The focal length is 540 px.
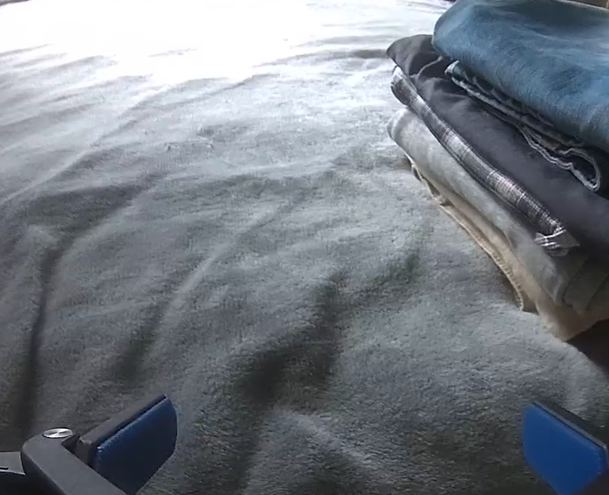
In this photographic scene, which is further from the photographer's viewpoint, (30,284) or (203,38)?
(203,38)

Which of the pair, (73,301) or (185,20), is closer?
(73,301)

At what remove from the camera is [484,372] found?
26.3 centimetres

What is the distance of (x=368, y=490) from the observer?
215 millimetres

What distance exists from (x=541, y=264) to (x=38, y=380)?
0.889 feet

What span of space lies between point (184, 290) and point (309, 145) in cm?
21.0

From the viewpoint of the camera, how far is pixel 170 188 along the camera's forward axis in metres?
0.402

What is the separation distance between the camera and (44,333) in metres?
0.276

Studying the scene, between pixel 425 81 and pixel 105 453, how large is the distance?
0.323 metres

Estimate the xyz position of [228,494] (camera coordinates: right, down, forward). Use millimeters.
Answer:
(-33, 102, 210)

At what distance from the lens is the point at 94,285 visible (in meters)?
0.311

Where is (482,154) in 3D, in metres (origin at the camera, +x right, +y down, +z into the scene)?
(0.102, -0.054, 0.300)

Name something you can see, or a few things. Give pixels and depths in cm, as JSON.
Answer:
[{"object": "grey bedsheet", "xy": [128, 159], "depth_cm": 44.2}]

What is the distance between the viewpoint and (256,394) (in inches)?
9.91

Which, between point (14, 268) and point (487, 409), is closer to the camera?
point (487, 409)

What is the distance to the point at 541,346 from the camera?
0.279 m

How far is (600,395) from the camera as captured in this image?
9.85 inches

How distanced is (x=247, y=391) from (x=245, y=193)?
183mm
